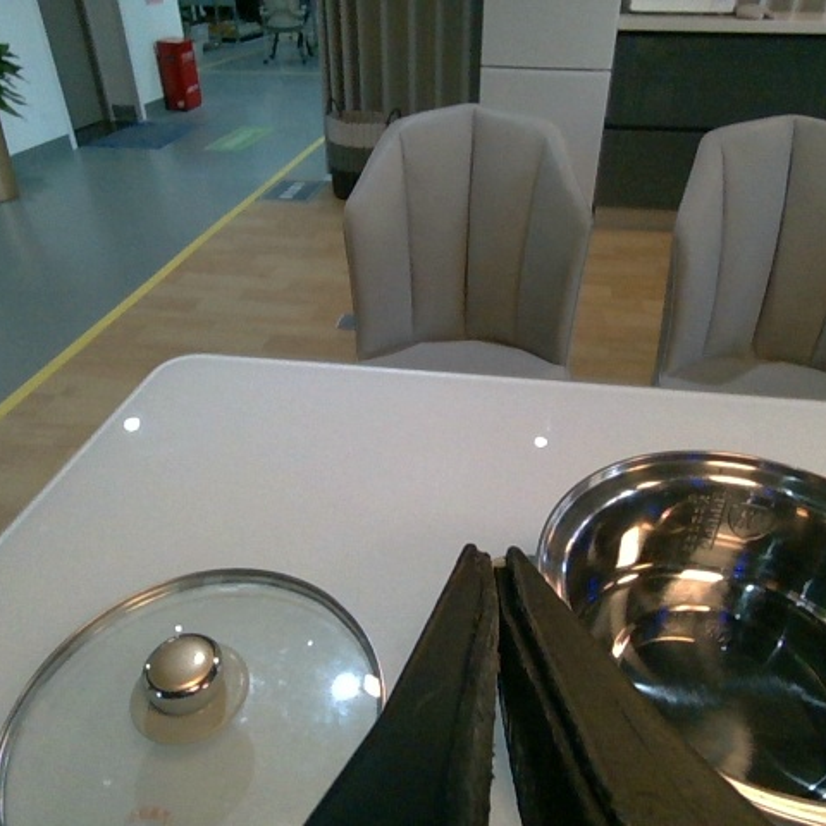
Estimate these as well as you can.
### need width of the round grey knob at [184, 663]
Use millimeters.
44 mm

